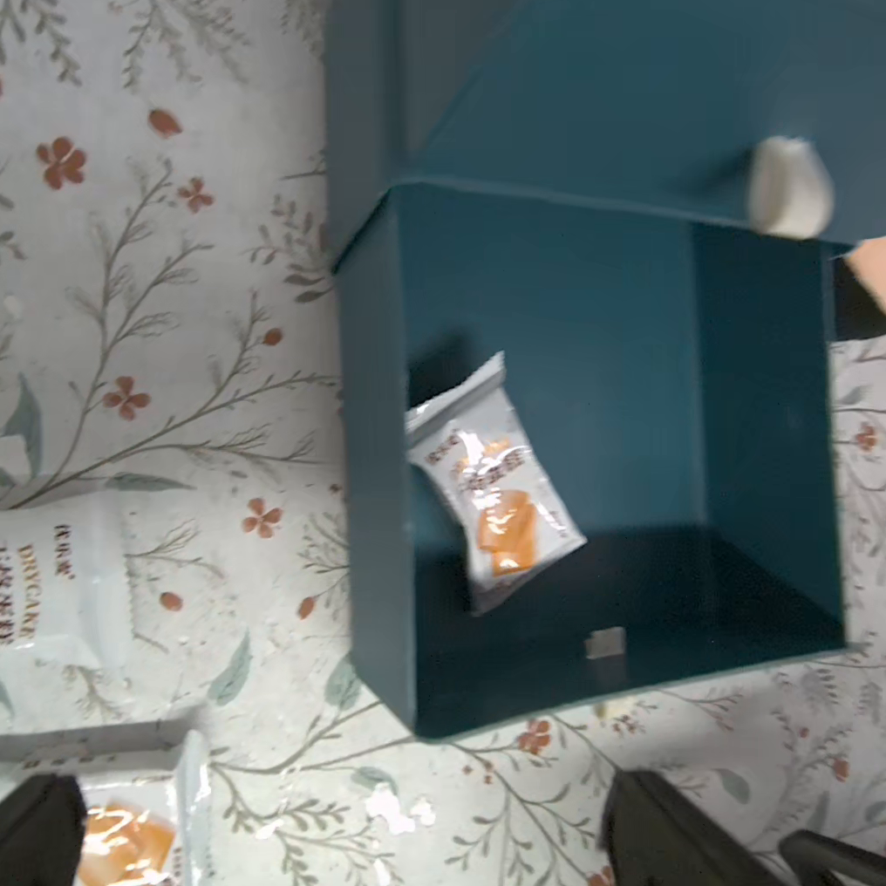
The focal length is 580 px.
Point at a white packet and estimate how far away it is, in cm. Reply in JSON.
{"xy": [466, 435], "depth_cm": 21.1}
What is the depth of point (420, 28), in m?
0.139
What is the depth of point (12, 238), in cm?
19.8
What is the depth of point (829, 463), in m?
0.228
